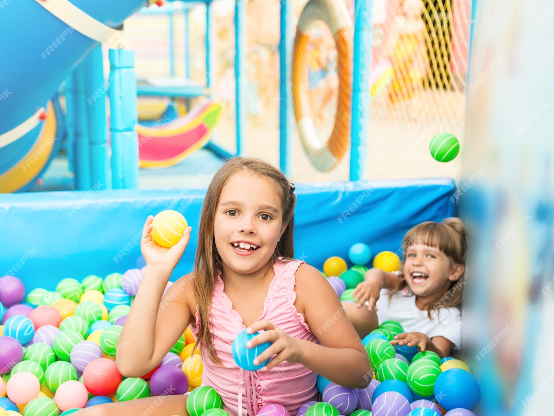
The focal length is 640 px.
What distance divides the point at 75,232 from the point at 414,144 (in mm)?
4390

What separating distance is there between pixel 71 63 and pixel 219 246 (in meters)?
1.55

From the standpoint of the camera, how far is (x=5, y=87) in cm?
244

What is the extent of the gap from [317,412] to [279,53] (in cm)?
347

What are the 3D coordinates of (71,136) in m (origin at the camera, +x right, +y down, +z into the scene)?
(-1.36, -0.47, 4.18)

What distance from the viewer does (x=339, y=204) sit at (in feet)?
8.16

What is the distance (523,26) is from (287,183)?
60 cm

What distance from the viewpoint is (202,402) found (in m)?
1.43

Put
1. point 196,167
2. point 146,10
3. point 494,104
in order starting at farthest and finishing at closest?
point 146,10
point 196,167
point 494,104

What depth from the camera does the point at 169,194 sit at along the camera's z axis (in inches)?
90.4

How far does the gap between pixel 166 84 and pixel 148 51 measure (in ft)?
18.0

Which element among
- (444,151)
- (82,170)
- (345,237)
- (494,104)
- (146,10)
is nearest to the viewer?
(494,104)

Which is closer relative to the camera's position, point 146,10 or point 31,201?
point 31,201

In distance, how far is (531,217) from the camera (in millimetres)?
958

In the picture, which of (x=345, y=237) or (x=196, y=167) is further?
(x=196, y=167)

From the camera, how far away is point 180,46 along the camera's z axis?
41.0ft

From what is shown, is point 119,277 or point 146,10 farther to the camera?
point 146,10

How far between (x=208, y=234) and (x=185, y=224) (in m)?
0.11

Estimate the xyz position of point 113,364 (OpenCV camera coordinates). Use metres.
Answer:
(-0.42, 0.41, 1.62)

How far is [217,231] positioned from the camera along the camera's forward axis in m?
1.39

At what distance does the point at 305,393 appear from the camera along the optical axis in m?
1.50

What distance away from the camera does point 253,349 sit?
1133mm

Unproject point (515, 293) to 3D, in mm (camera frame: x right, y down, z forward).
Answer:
(367, 132, 1004)
